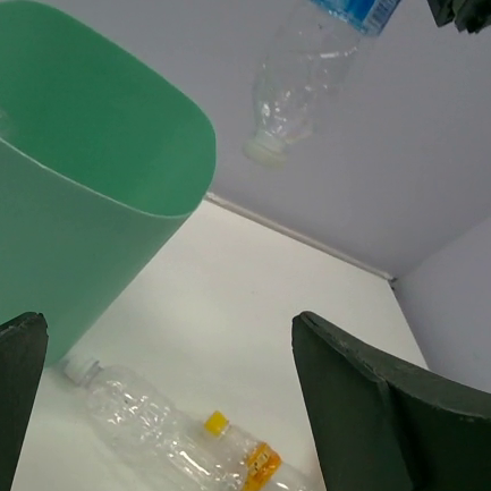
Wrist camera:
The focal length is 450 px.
<question>Along the approach axis, how far is the blue-and-white label near (369, 10) ahead of the jaws, in mm? Answer in a sentence.</question>
<answer>The blue-and-white label near (369, 10) lies ahead of the gripper tips, along the gripper axis, by 214 mm.</answer>
<question>If the end effector travels 47 mm straight along where it's pointed, does it stop short of the bottle near (140, 422)?</question>
<answer>Yes</answer>
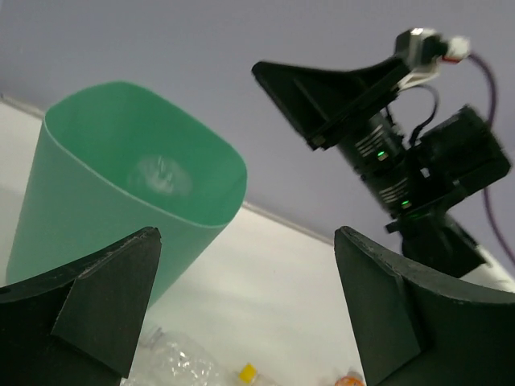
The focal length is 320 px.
<question>Along the approach axis, how far is the bottle near (247, 373) ahead of the jaws, in mm? Answer in a sentence.</question>
<answer>The bottle near (247, 373) lies ahead of the gripper tips, along the gripper axis, by 10 mm.</answer>
